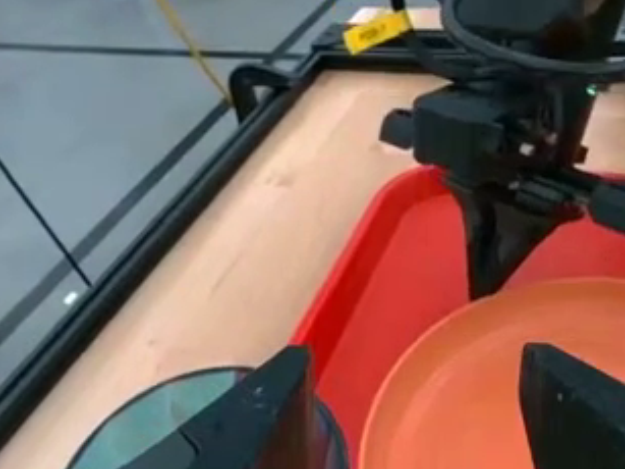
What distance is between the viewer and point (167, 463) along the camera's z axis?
0.221 feet

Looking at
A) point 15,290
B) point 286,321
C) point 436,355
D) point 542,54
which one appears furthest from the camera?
point 15,290

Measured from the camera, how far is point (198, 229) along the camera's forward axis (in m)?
0.571

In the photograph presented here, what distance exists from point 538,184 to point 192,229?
31.6cm

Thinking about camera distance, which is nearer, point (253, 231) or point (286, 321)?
point (286, 321)

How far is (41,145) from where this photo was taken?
273.3 centimetres

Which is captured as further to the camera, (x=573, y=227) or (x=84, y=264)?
(x=84, y=264)

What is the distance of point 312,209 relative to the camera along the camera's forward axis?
0.567 m

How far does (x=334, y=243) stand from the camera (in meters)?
0.523

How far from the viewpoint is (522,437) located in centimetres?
34.4

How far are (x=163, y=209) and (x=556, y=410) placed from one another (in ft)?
1.724

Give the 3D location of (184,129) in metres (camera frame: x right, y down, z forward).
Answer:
(-0.499, -0.410, 2.666)

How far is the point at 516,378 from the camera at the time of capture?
0.370 m

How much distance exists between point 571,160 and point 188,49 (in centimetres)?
312.3

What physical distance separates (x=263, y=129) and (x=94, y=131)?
2261mm

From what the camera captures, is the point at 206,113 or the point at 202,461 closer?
the point at 202,461

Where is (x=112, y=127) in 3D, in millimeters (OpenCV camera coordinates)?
(-805, -431, 2768)

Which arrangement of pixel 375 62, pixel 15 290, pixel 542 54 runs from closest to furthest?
pixel 542 54, pixel 375 62, pixel 15 290

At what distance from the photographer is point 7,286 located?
6.674ft

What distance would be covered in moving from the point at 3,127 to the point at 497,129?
9.832 ft

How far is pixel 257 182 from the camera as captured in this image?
0.613 meters

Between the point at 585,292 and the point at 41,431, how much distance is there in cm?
34.8

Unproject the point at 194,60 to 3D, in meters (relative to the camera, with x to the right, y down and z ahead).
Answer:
(-0.545, -0.810, 3.176)
